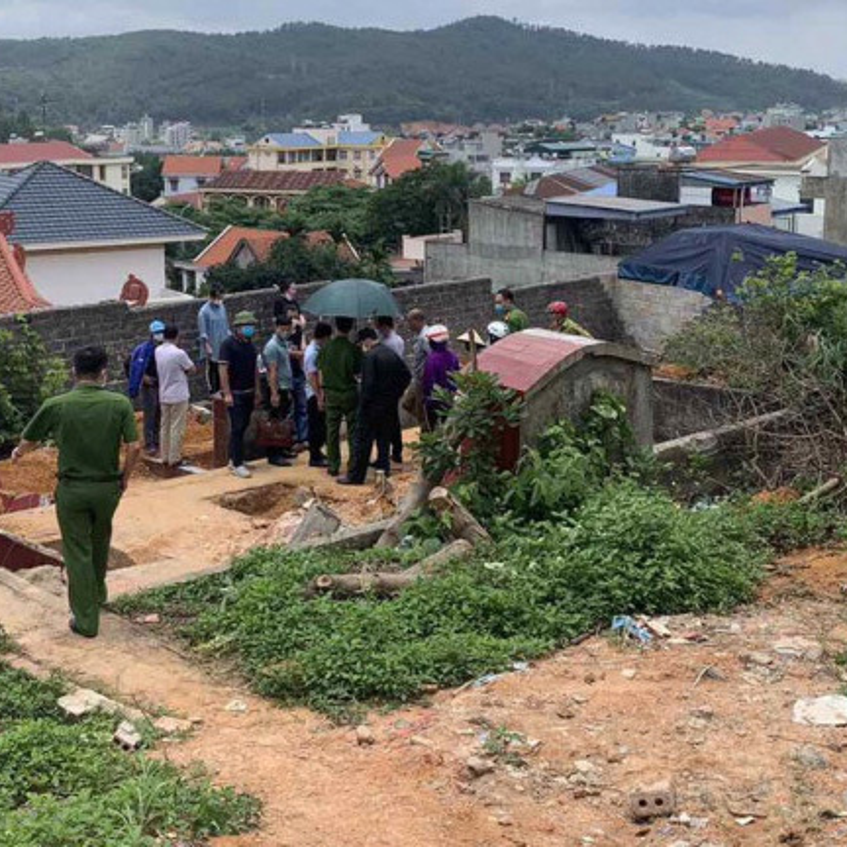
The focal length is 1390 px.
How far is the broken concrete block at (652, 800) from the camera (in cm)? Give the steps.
Endpoints: (628, 802), (676, 802)
Real span ~ 17.2 cm
Apparent span = 676 - 628 = 48 px
Distance from the camera = focal length * real span / apparent span = 1390 * 17.2 / 48 = 498.1 cm
